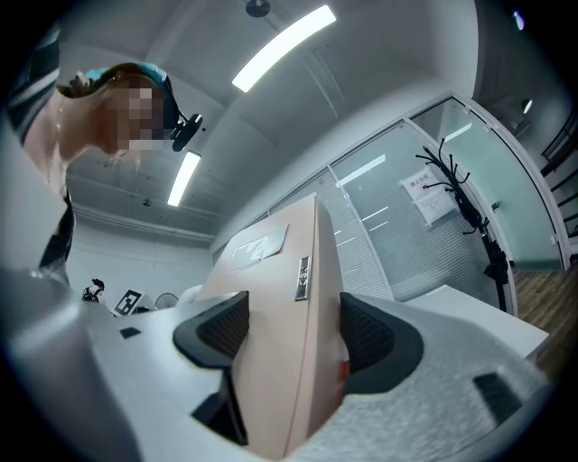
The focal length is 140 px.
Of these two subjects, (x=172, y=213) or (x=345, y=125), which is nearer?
(x=345, y=125)

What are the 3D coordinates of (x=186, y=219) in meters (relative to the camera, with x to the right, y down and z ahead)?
(-2.508, -0.156, 2.774)

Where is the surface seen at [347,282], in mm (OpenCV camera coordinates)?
(522, 530, 1160)

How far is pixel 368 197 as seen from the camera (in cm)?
118.4

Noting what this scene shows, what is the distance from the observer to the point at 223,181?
2671 mm

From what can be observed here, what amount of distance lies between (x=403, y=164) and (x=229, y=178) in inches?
114.59

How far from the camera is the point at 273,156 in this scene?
2184 millimetres

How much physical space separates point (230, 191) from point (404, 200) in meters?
3.15

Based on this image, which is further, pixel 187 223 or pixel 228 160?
pixel 187 223

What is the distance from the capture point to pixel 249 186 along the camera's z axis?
8.032 ft

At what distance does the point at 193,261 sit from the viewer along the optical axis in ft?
8.65

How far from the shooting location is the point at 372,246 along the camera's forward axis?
107.3cm

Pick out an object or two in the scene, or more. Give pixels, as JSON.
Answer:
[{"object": "narrow grey label", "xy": [302, 278]}]

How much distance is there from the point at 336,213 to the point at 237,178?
2.27m

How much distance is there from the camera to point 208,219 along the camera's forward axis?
3.19m

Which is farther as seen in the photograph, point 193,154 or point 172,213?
point 172,213

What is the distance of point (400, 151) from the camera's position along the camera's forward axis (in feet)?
3.35

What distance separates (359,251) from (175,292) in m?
3.20
